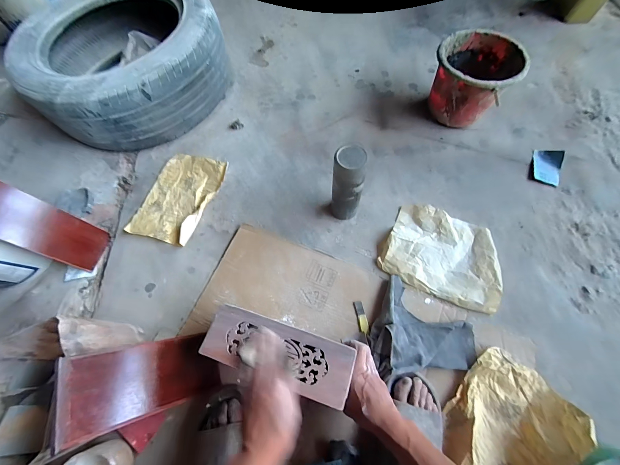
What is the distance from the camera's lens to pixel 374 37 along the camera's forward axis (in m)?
0.94

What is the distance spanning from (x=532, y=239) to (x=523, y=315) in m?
0.20

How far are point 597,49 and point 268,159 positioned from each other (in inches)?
43.76

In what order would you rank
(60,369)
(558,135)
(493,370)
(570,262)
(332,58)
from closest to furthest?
1. (60,369)
2. (493,370)
3. (570,262)
4. (558,135)
5. (332,58)

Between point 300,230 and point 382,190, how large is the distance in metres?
0.24

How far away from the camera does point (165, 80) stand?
670 mm

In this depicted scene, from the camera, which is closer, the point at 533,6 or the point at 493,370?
the point at 493,370

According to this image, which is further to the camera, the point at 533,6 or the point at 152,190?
the point at 533,6

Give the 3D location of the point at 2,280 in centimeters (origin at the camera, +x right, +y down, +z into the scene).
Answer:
(-71.5, 11.1, 61.7)

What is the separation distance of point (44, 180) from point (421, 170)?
1.08m

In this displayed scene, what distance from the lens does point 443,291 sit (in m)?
0.60

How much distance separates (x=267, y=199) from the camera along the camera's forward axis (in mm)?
720

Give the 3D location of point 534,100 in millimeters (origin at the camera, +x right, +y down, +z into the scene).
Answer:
(683, -401, 807)

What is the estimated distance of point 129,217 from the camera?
0.73m

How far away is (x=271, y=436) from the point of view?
0.36 metres

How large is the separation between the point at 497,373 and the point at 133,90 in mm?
1016

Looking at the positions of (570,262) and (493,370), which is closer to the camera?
(493,370)

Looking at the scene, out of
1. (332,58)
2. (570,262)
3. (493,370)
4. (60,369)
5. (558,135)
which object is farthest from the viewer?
(332,58)

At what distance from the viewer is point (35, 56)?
0.71 m

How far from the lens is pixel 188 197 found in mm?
731

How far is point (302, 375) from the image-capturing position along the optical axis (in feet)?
1.44

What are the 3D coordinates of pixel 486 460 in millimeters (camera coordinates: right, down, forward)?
(302, 391, 455)

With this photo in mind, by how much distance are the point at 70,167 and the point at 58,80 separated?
26.1cm
